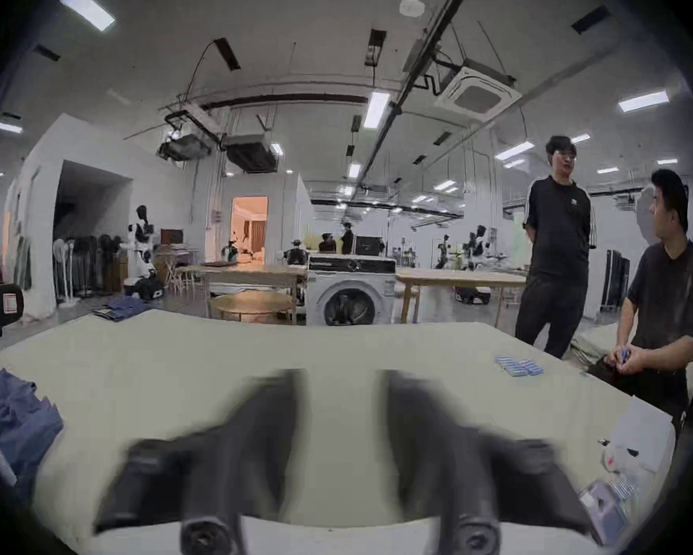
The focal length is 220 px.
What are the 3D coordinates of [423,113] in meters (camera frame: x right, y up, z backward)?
(2.315, 4.825, -5.131)

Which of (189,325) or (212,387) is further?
(189,325)

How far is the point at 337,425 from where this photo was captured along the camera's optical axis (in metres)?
0.358

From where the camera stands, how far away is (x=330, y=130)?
6.648 metres

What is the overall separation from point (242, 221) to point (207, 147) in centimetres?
245.2

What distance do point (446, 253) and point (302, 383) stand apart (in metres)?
6.531

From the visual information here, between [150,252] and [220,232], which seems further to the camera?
[220,232]

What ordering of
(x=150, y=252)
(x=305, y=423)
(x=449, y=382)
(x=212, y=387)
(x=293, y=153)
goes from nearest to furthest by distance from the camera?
(x=305, y=423), (x=212, y=387), (x=449, y=382), (x=150, y=252), (x=293, y=153)

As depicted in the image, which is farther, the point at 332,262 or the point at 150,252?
the point at 150,252

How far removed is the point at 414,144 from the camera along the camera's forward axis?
7.257 m

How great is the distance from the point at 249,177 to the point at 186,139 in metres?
2.302

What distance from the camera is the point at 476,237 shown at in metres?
3.812

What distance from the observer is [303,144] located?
746.7 centimetres

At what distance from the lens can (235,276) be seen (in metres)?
1.425

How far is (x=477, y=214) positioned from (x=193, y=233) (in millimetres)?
8026

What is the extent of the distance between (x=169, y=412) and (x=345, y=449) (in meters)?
0.345

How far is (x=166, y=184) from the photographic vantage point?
398.4 centimetres

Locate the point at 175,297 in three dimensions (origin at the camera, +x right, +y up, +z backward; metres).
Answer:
(-2.954, -0.350, -3.100)

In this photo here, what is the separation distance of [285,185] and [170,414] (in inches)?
255.51

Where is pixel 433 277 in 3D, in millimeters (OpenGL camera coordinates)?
(617, 1, -1492)

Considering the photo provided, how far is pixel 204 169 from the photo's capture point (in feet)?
15.886

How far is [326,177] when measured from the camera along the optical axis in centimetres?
827.6

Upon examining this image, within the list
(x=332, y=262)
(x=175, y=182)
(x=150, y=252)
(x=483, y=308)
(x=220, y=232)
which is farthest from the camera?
(x=220, y=232)
